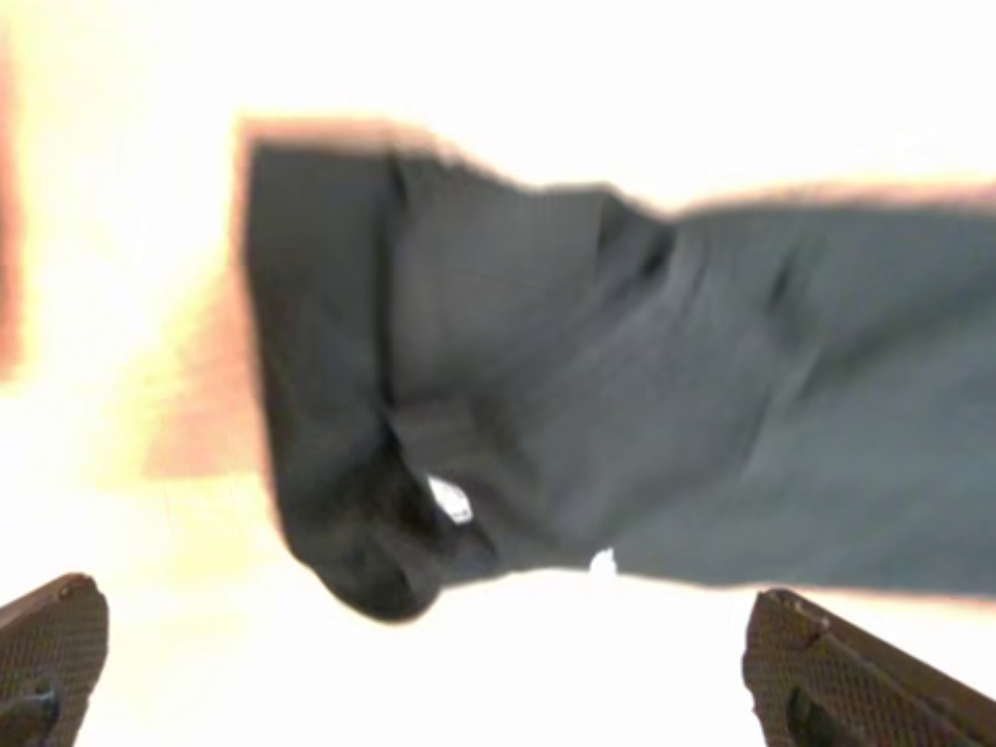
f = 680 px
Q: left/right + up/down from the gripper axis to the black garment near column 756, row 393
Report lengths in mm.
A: 157 mm right; 78 mm down.
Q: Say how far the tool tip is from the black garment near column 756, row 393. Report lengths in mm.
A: 278 mm.
